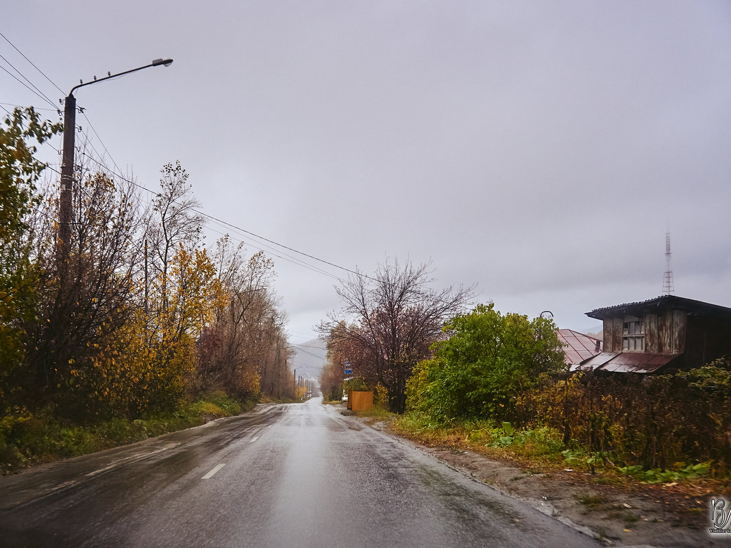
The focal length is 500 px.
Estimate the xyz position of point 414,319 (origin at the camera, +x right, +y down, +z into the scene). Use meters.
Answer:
(2.77, 2.61, 28.87)

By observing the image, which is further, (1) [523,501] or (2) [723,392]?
(2) [723,392]

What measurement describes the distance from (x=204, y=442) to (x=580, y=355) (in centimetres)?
2739

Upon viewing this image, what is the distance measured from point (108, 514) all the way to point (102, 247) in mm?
9433

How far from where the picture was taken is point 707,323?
66.8 ft

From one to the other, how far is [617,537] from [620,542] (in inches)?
7.0

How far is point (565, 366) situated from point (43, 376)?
14661 mm

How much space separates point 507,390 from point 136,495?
35.5 ft

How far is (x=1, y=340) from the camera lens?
9.15 m

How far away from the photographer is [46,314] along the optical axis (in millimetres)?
12172

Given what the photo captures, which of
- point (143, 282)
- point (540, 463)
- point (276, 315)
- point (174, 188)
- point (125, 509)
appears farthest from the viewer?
point (276, 315)

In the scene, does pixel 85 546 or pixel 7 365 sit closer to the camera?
pixel 85 546

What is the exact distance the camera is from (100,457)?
1096 centimetres

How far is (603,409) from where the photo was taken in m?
9.40

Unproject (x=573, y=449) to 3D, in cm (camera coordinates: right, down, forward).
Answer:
(403, 341, 989)

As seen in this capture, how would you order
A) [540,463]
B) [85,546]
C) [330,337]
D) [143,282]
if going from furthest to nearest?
[330,337] → [143,282] → [540,463] → [85,546]

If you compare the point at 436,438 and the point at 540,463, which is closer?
the point at 540,463

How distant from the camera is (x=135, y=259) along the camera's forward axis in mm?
14787

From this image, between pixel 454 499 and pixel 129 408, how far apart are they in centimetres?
1399

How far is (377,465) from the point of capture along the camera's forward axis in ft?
32.6

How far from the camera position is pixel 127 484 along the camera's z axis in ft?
24.3

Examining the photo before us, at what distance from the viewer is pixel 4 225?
26.3ft

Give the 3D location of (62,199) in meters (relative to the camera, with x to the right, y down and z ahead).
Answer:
(-7.58, -1.86, 12.36)
